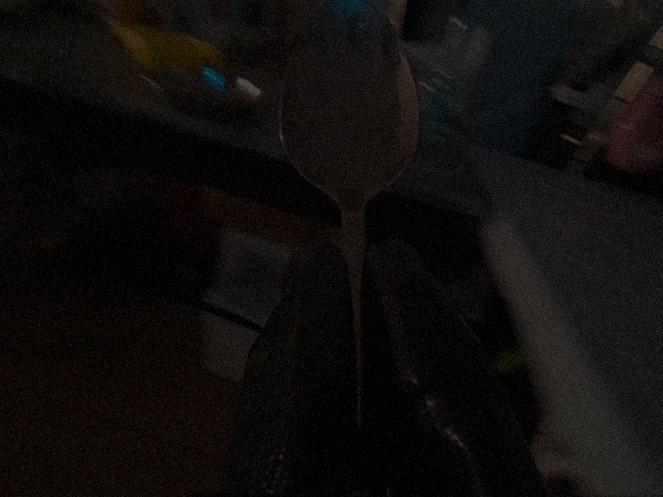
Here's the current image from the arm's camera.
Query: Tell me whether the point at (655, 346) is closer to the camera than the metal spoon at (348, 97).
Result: nope
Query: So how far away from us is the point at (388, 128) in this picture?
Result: Roughly 11.5 centimeters from the viewpoint.
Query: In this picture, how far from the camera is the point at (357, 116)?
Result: Maybe 11.5 centimeters.
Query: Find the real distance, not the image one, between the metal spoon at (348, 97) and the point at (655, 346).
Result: It comes to 27.2 centimeters.
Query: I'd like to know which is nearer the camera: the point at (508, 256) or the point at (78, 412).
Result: That would be the point at (508, 256).
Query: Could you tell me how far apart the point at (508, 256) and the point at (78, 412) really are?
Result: Roughly 91.6 centimeters in a straight line.
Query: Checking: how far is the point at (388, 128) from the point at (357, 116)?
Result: 0.9 centimeters
